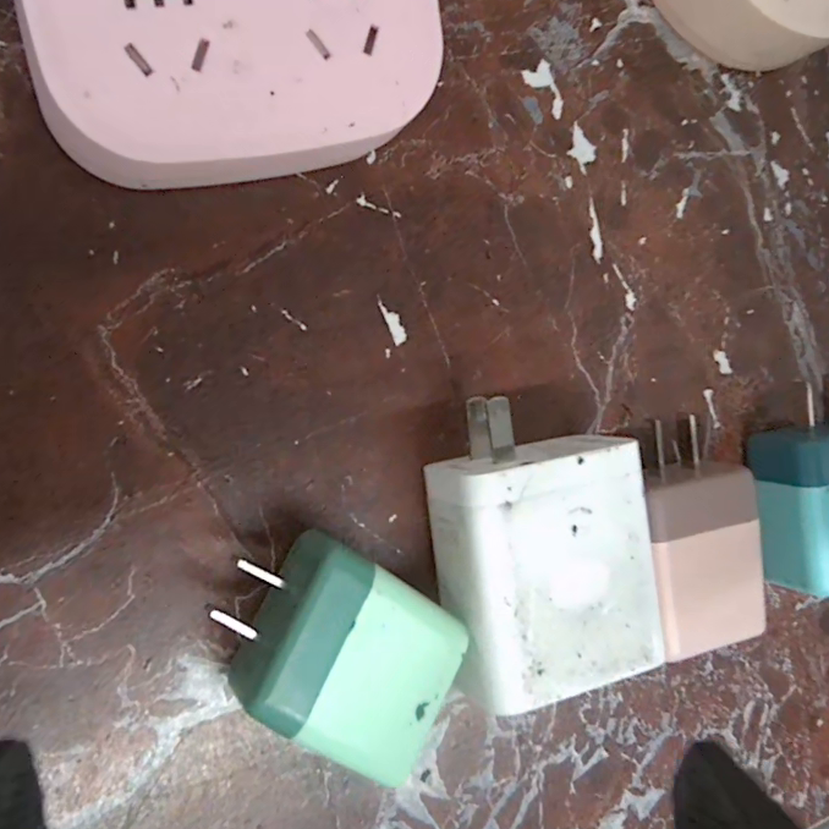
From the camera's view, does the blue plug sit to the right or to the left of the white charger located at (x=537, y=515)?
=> Right
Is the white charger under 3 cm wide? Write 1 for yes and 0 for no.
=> 0
